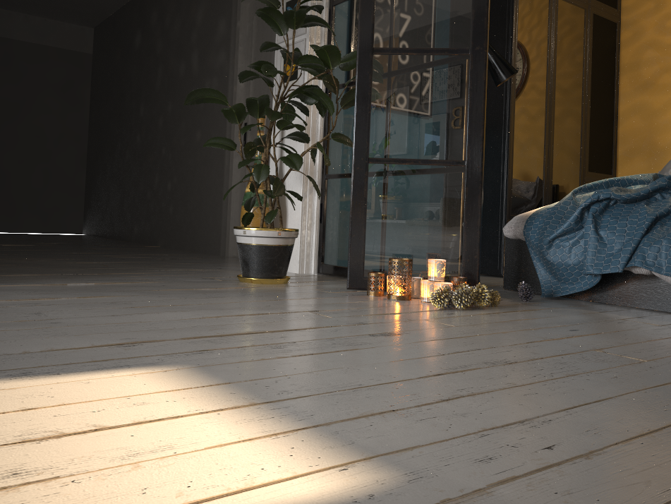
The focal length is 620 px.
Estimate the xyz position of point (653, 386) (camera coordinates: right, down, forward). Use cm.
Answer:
(73, 31, 146)

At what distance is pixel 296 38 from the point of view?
4.09 m

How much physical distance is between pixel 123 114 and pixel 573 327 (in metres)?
6.72

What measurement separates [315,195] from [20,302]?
2.10m

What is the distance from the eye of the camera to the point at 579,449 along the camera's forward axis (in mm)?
1028

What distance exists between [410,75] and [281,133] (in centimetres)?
140

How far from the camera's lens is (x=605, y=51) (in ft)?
16.5

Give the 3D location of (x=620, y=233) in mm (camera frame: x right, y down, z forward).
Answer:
(1324, -88, 2899)

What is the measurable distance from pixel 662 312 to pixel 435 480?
2.39 m

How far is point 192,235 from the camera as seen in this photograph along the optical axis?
597 centimetres

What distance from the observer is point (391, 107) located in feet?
10.1

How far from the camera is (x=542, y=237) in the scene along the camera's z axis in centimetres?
318

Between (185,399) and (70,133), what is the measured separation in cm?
860

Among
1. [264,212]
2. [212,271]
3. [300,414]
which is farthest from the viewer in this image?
[212,271]

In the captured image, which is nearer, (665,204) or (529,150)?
(665,204)

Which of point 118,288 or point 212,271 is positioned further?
point 212,271

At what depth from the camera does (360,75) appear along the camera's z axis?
10.1ft

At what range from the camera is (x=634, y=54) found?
510cm

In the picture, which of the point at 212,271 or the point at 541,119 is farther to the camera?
the point at 541,119

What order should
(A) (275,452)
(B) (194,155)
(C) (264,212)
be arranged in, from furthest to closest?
(B) (194,155), (C) (264,212), (A) (275,452)

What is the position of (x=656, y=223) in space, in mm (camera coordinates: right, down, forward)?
(1477, -132, 2868)

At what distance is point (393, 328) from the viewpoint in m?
2.10

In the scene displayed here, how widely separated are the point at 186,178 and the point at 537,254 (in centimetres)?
385
